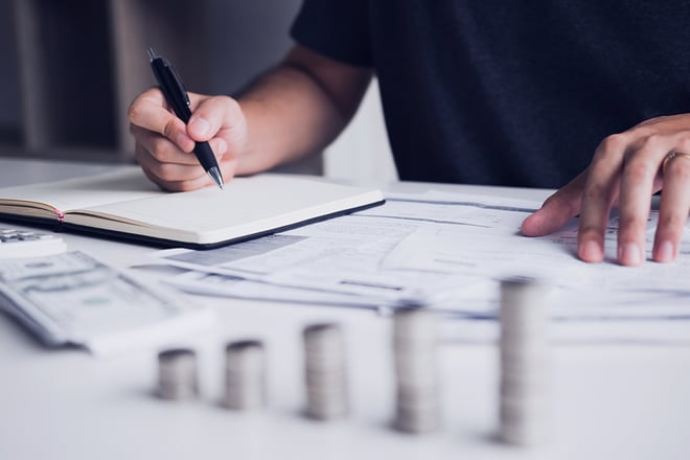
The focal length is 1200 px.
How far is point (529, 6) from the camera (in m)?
1.286
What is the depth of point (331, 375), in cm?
62.6
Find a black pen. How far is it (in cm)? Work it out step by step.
Pixel: (183, 110)
Endpoints: (150, 47), (222, 187)
Span in pixels = √((222 - 150)² + (187 - 47)²) = 157 px
Actual span ≈ 13.8 cm
Distance = focal length · actual span / span in pixels = 1200 · 13.8 / 157 = 105.5 cm
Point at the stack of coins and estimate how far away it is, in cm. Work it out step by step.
Pixel: (524, 363)
Endpoints: (522, 279), (524, 444)
Span in pixels = √((524 - 522)² + (444 - 279)²) = 165 px
Actual span ≈ 8.3 cm
Distance = focal length · actual span / span in pixels = 1200 · 8.3 / 165 = 60.4 cm
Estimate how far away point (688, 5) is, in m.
1.195
